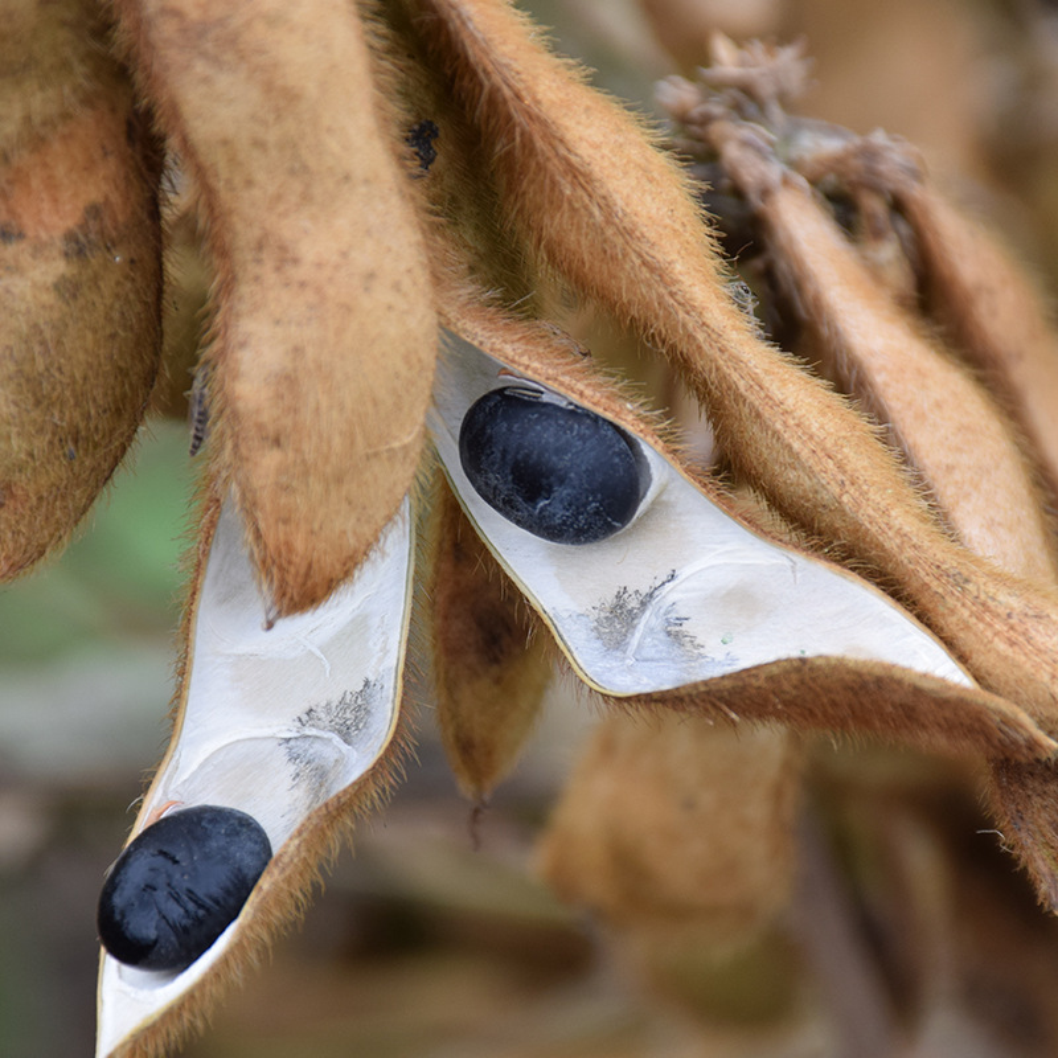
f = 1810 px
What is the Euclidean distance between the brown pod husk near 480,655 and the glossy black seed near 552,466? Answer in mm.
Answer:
14 mm
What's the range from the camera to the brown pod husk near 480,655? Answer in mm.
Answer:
87 mm
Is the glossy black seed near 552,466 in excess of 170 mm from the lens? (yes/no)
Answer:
no
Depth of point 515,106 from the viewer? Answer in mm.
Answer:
78 mm
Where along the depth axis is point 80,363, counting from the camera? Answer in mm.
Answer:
77 mm
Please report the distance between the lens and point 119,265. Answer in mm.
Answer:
77 mm
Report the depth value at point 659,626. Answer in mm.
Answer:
79 mm
